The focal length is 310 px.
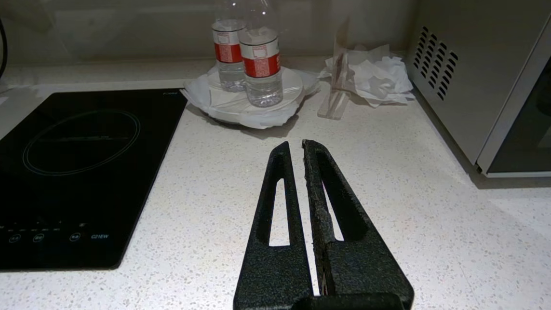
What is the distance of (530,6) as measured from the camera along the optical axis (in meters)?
0.337

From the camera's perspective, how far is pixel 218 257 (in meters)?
0.369

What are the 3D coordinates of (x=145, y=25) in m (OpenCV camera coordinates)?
(-0.281, -0.280, 0.673)

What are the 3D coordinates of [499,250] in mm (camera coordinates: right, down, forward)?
(265, 113, 361)

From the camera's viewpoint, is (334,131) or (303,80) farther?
(303,80)

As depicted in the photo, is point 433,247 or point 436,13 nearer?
point 433,247

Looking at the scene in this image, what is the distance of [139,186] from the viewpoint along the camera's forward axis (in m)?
0.459

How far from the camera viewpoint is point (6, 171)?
0.492 m

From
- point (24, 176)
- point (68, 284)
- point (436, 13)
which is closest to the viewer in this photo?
point (68, 284)

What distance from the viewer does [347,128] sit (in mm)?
557

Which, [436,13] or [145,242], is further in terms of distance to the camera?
[436,13]

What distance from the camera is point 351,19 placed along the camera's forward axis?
664 mm

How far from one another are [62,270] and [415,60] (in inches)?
26.22

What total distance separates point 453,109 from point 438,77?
0.234 ft

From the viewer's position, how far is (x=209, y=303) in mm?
326

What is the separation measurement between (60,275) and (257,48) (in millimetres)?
404

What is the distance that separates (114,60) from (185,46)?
173 millimetres

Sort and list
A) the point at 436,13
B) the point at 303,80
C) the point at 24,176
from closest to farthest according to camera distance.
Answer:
the point at 24,176
the point at 436,13
the point at 303,80

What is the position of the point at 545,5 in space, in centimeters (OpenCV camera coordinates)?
(28.0, -15.5, 32.0)

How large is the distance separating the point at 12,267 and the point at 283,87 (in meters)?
0.484

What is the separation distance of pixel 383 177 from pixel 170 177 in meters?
0.323

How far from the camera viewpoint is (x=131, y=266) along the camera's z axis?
363 millimetres

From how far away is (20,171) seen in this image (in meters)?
0.491
